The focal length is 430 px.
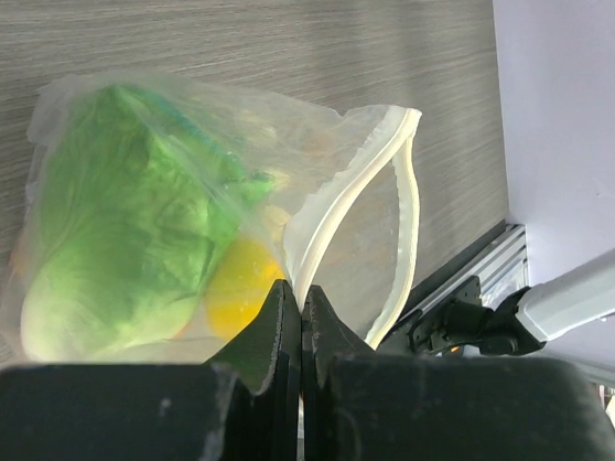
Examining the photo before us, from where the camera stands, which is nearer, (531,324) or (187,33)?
(187,33)

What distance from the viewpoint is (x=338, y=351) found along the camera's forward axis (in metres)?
0.09

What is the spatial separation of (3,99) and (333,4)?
0.34 m

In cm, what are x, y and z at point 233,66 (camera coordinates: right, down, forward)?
(-6.8, -14.9, 39.6)

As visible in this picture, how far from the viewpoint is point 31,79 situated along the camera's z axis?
293 millimetres

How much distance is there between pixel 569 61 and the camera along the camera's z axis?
2.283ft

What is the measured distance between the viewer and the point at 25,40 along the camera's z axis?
0.947 feet

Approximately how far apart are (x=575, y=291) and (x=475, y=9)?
1.505ft

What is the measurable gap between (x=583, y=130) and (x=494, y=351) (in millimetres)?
415

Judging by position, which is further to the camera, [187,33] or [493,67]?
[493,67]

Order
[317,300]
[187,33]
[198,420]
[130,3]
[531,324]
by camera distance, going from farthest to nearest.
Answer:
[531,324] > [187,33] > [130,3] > [317,300] > [198,420]

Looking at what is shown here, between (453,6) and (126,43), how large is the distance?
1.644 feet

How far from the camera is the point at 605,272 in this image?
1.545 feet

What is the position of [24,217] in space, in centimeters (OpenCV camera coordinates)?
(-19.5, -0.9, 29.5)

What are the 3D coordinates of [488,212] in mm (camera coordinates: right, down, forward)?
(320, -32, 761)

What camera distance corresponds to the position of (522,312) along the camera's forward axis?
0.56 metres

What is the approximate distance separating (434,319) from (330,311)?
0.58 m

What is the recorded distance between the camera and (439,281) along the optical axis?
0.67 metres

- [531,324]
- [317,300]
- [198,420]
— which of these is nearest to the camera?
[198,420]

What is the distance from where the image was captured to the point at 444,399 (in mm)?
32

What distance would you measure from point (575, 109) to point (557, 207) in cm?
18.3

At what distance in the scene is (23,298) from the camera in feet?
0.94

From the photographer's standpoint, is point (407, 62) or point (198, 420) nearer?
point (198, 420)
